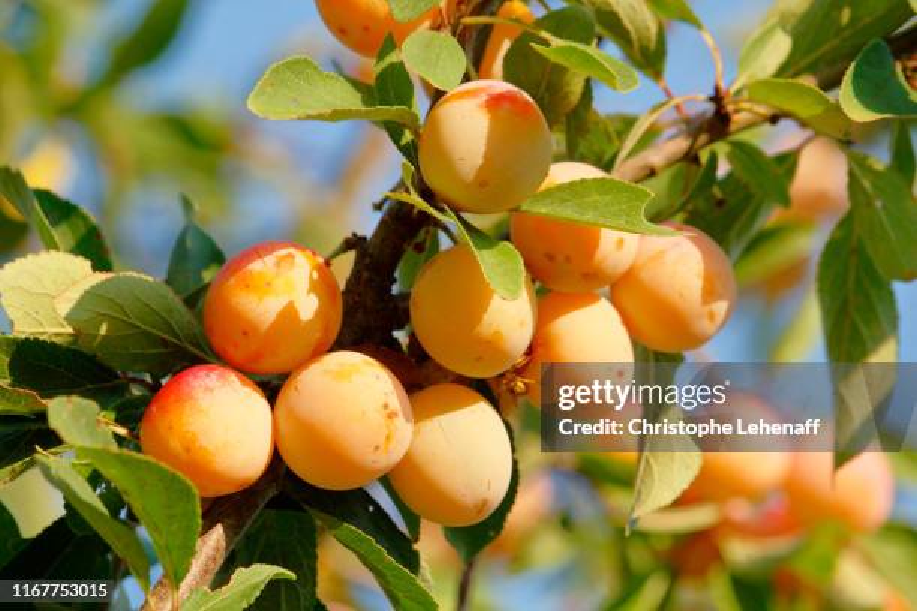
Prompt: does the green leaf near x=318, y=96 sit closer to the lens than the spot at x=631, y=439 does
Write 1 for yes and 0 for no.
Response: 1

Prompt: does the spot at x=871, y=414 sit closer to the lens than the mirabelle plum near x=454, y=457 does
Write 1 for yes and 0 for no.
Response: 0

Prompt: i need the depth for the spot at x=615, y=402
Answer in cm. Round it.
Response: I'd estimate 39 cm.

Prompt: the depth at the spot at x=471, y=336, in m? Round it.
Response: It's roughly 0.35 m from the lens.

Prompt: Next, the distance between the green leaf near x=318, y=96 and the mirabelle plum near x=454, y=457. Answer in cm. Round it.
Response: They're about 7 cm apart.

